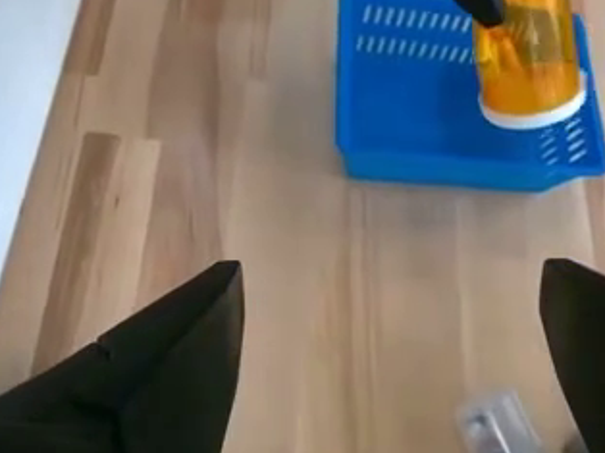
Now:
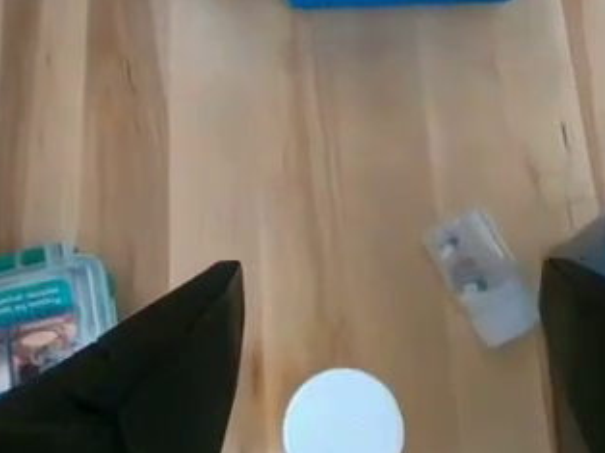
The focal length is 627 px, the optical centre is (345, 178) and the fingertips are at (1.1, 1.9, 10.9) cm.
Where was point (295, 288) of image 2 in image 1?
out of view
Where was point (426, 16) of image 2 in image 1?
[465, 196]
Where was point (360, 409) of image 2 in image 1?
out of view
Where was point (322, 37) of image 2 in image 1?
[371, 204]
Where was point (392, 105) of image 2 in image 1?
[429, 278]
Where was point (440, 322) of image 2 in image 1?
out of view
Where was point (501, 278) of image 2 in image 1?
out of view
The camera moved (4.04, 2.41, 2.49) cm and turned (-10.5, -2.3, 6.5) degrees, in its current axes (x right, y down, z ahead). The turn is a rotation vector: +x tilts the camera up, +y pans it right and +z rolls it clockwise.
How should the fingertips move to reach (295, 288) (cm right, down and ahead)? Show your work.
Match in image 1: out of view, so can't triangulate
Depth by eye ~ 30.7 cm
Right of the camera = (x - centre x) * depth / focal length = (295 - 345) * 30.7 / 627 = -2.4 cm
Down from the camera = (y - centre y) * depth / focal length = (288 - 178) * 30.7 / 627 = 5.4 cm
From the fingertips = (right, down, depth) - fingertips = (-2.4, 5.4, 30.7) - (1.1, 1.9, 10.9) = (-3.5, 3.5, 19.8) cm
Would the fingertips close on that exact spot? no
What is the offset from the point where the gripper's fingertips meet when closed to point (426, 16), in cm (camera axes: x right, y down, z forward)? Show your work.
Match in image 1: (465, 196)
Lens distortion: small
With the camera's turn undone = (465, 196) rotated by (10.5, 2.3, -6.5) degrees = (488, 65)
Parallax in x = 488 - 426 = 62 px
Pixels from centre = 488 - 345 = 143 px
Depth = (focal length * move right - pixels from centre * move ahead) / parallax = (627 * 4.04 - 143 * 2.49) / 62 = (2533.08 - 356.07) / 62 = 2177.01 / 62 = 35.1 cm
Right of the camera = (x - centre x) * depth / focal length = (426 - 345) * 35.1 / 627 = 4.5 cm
Down from the camera = (y - centre y) * depth / focal length = (16 - 178) * 35.1 / 627 = -9.1 cm
From the fingertips = (right, down, depth) - fingertips = (4.5, -9.1, 35.1) - (1.1, 1.9, 10.9) = (3.4, -11.0, 24.2) cm
Would the fingertips close on that exact spot? no
